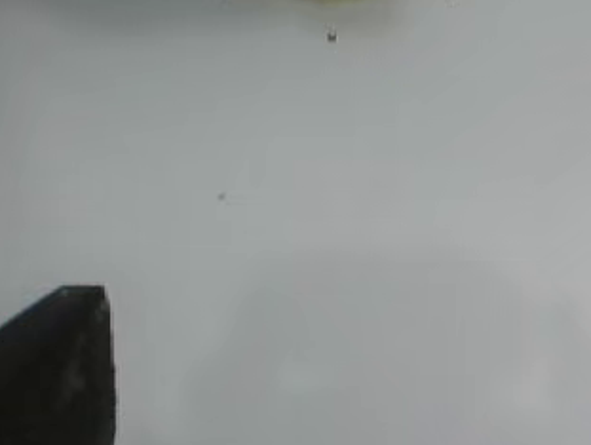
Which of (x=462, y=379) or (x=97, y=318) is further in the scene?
(x=462, y=379)

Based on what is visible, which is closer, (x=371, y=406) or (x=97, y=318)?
(x=97, y=318)

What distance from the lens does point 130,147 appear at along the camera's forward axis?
311 mm

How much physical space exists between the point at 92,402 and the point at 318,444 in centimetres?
20.7

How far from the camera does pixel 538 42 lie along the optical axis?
0.282 m

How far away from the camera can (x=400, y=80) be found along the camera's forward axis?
0.292 meters

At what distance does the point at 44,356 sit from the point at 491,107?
0.206m

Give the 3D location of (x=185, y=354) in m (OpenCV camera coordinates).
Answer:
(-0.034, 0.041, 0.321)

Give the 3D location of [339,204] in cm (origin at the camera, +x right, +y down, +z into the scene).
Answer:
(1.3, -0.5, 30.3)

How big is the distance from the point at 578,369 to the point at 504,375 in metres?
0.023

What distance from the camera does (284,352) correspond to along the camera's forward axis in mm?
315

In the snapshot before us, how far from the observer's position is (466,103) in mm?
290

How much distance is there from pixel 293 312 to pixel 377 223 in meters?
0.039

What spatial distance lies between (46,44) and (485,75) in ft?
0.443

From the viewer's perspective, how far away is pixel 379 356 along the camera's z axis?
12.21 inches

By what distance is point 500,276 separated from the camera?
29.8 centimetres

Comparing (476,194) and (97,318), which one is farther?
(476,194)

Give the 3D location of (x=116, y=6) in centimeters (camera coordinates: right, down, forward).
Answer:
(-5.4, -6.6, 30.3)

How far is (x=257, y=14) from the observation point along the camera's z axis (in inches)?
11.66

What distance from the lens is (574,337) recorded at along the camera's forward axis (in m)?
0.298

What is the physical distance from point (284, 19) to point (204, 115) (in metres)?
0.039
